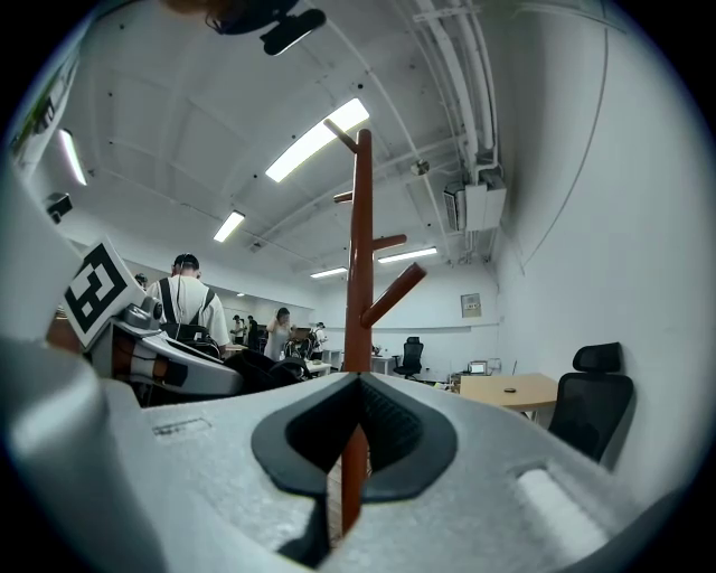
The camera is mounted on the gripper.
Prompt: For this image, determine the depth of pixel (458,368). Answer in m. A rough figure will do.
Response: Around 3.5 metres.

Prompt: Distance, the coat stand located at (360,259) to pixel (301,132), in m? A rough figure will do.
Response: Around 2.6 metres.

